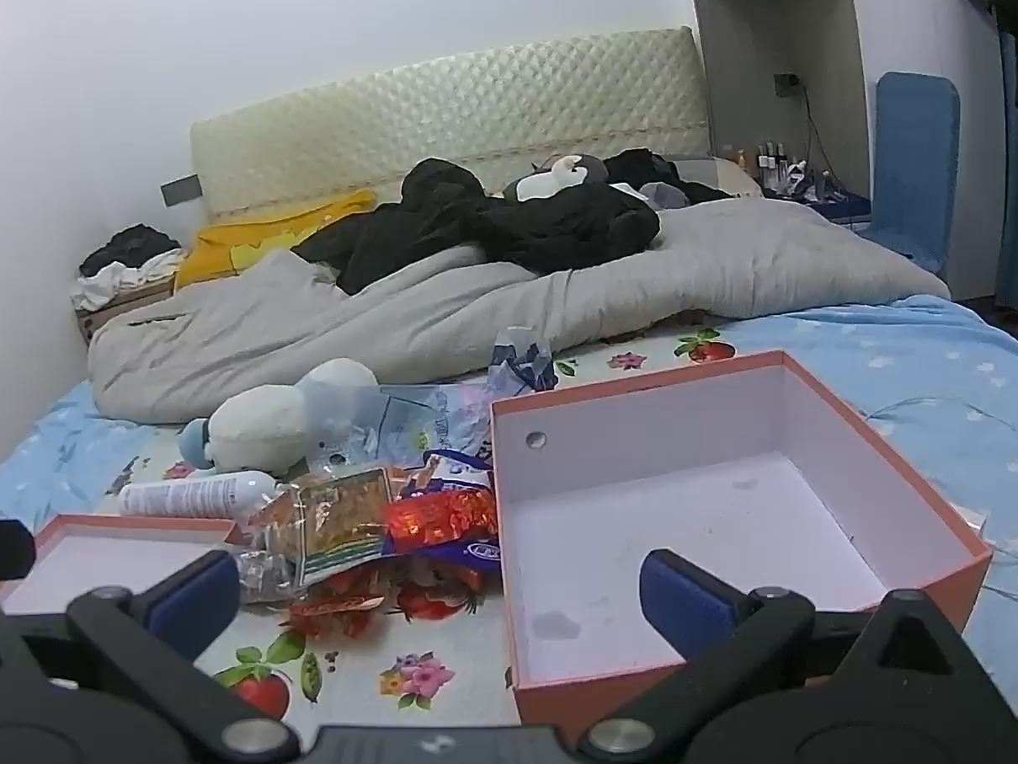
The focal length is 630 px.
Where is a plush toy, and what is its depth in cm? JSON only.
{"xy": [259, 430], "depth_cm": 69.7}
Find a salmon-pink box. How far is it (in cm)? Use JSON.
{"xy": [736, 465], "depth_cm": 59.1}
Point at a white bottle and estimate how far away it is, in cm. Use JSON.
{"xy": [236, 495], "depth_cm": 65.8}
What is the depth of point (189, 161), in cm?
208.8
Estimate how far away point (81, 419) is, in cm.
108.7
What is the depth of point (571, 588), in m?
0.50
